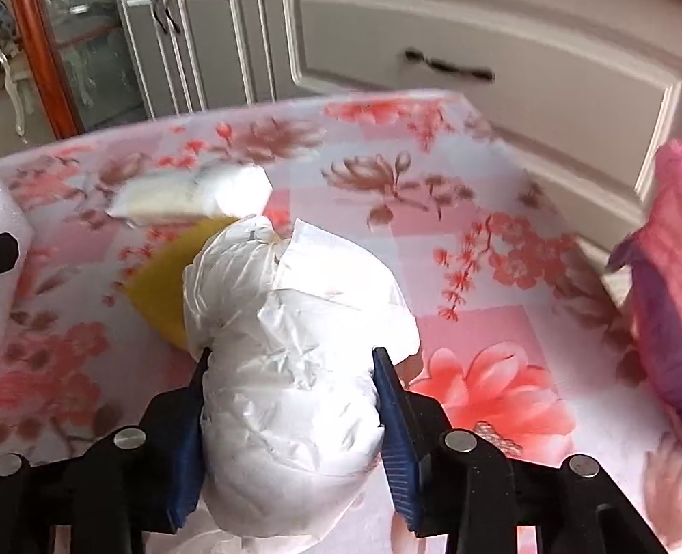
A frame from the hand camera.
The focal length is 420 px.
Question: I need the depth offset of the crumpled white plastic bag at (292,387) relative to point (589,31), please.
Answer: -23.3 cm

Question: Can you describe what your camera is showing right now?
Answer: My gripper is holding a crumpled white wrapped bundle over a table with a pink floral cover, with a yellow item and another whitish bundle behind it and pale cabinets in the background.

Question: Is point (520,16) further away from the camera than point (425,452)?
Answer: Yep

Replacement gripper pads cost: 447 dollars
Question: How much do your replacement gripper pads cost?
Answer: The replacement gripper pads cost 447 dollars.

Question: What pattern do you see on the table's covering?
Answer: Flowers over pink and white checks

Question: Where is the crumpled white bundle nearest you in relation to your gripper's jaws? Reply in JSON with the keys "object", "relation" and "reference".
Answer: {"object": "crumpled white bundle", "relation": "between", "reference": "gripper jaws"}

